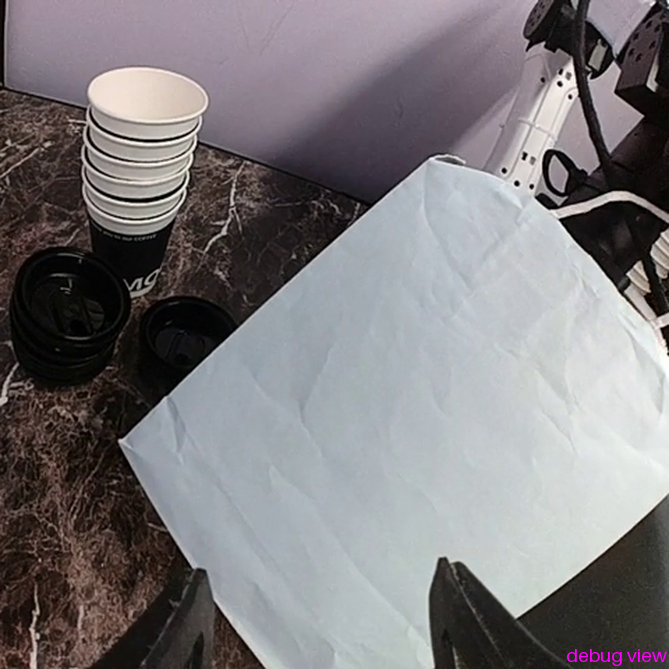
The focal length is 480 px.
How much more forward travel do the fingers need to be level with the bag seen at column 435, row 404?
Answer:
4.5 inches
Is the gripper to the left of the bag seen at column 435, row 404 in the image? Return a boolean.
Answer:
true
